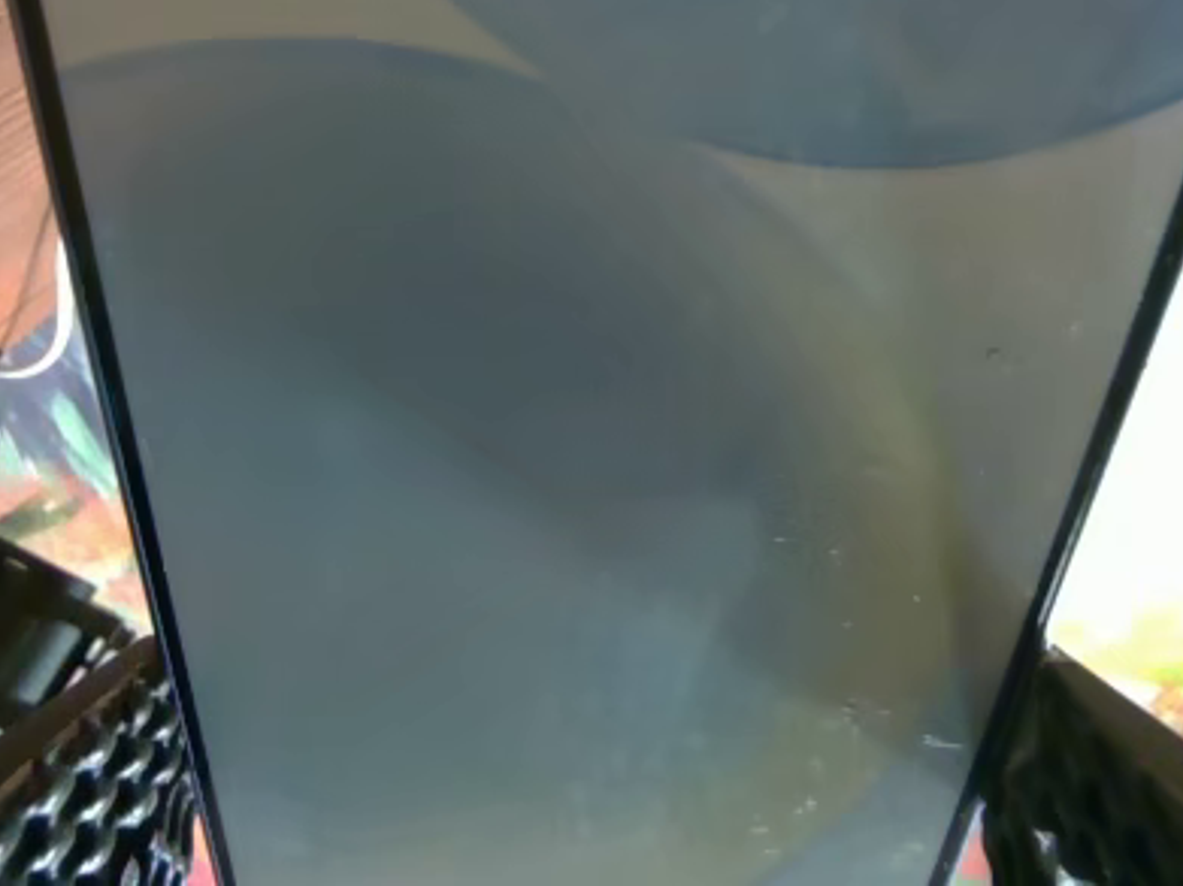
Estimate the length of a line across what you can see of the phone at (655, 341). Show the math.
Actual size: about 7.4 cm
Opposite edges: (92, 341), (1145, 341)
Size in the image = 1145 - 92 = 1053 px
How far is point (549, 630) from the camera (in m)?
0.081
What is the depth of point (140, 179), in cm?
6.5
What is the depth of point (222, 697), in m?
0.085
